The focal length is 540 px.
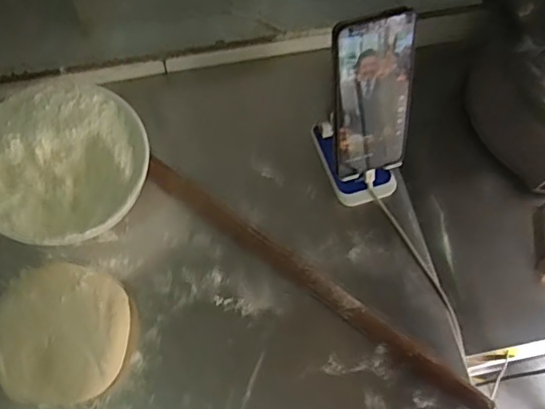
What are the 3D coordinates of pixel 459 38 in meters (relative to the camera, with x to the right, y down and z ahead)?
(0.235, -0.207, 0.695)

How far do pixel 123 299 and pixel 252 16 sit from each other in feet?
1.228

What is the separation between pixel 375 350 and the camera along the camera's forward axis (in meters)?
0.543

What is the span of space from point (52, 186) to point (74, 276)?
92 millimetres

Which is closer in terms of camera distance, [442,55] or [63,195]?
[63,195]

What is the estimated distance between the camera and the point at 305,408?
51.3 cm

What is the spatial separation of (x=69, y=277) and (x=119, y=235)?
8.1 cm

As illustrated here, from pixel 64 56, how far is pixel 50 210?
0.221 metres

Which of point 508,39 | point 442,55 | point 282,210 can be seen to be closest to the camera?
point 508,39

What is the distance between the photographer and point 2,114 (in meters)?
0.539

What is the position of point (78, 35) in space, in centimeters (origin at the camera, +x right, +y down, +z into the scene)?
(-23.6, -20.4, 65.9)

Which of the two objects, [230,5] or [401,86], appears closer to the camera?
[401,86]

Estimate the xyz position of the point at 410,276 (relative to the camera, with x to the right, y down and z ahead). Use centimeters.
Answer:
(14.7, 7.8, 57.1)

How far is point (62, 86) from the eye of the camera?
1.820 ft

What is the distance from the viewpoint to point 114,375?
51.4 centimetres

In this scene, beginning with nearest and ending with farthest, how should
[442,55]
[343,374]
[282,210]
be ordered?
[343,374], [282,210], [442,55]

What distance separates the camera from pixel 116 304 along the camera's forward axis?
1.689ft

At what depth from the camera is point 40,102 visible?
0.540 meters

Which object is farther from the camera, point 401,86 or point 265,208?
point 265,208

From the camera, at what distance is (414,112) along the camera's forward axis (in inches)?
30.29

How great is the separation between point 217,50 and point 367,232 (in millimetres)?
285

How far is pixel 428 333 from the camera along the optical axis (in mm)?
540
